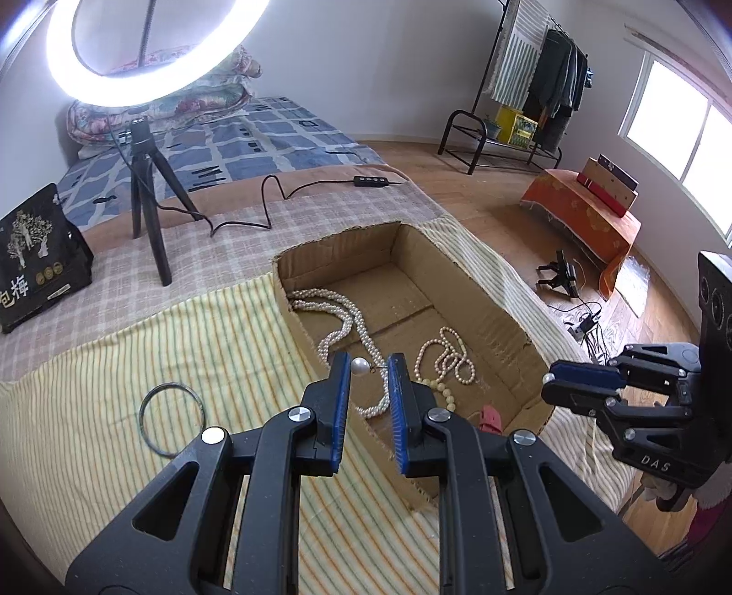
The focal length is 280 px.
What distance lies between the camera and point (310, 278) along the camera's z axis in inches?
11.62

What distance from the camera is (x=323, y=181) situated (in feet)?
1.617

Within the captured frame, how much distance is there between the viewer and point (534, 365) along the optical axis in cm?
23.3

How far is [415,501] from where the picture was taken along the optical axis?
15.7 cm

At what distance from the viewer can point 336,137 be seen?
0.764 meters

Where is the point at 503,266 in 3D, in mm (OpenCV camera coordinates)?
(214, -36, 408)

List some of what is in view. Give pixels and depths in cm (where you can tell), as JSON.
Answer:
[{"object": "thin pearl necklace", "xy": [446, 362]}, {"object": "thick pearl necklace", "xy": [348, 321]}, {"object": "black bag", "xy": [39, 256]}, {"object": "pearl earring", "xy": [359, 366]}, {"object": "open cardboard box", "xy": [499, 316], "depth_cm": 26.2}, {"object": "dark bangle", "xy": [172, 419]}]

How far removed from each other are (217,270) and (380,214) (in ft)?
0.880

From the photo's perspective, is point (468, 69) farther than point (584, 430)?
Yes

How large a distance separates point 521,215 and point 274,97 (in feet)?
4.908

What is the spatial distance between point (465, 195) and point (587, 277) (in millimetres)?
803

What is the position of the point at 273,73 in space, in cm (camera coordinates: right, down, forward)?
(-49.0, -113.3, 110.0)

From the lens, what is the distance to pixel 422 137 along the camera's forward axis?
1898mm

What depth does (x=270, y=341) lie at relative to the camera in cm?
25.6

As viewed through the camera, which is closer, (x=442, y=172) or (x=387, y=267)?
(x=387, y=267)

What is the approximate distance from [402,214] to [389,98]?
60.92 inches

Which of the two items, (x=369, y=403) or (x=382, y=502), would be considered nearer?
(x=382, y=502)

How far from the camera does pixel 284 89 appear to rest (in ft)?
3.946
